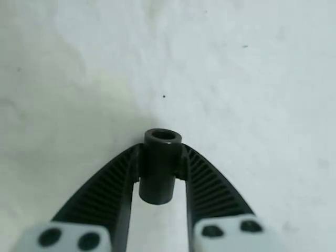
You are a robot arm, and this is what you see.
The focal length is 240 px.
Distance of the sleeve at 158,179 from the lens?
12.1 cm
What's the straight distance from the sleeve at 158,179 over to the spot at 88,13?
9.0 cm
From the spot at 13,198, how far is the spot at 285,185?
15.8 cm
What distance is the spot at 248,140 from the camera at?
13.7 cm
How far does the spot at 117,147 lie from the point of view of this shot?
13.1 cm
